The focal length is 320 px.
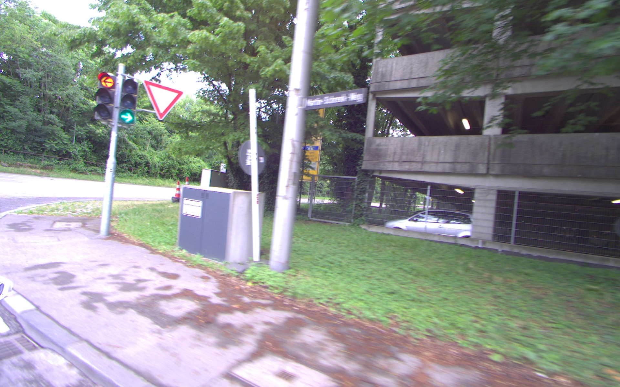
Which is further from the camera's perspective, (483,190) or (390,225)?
(390,225)

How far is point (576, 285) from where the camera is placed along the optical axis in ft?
18.8

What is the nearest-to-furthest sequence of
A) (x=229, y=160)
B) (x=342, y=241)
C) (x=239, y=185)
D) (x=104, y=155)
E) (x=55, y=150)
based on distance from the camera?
(x=342, y=241), (x=229, y=160), (x=239, y=185), (x=55, y=150), (x=104, y=155)

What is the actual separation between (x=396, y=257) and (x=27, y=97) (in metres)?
32.7

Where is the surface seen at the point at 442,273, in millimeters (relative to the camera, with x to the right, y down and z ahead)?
(2413, 1256, 5848)

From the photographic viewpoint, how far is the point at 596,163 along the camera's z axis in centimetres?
848

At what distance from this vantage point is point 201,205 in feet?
18.7

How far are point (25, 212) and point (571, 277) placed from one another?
12.8 metres

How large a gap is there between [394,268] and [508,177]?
607 centimetres

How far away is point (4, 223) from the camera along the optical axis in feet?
23.0

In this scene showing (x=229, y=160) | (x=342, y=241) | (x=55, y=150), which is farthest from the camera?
(x=55, y=150)

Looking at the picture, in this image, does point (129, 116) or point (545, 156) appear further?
point (545, 156)

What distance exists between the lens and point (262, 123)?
468 inches

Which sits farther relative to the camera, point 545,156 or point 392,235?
point 392,235

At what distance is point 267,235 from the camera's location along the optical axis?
8305 millimetres

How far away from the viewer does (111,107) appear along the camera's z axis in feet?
21.1

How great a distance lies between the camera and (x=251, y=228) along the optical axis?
5.84 metres

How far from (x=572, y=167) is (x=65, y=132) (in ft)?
132

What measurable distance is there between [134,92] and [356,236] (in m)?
6.52

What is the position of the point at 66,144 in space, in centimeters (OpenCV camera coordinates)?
(-2195, -498, 2854)

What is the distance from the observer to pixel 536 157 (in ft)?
30.2

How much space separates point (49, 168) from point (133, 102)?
89.5ft

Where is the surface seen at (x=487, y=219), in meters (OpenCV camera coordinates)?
(5.47, 0.51, 9.91)
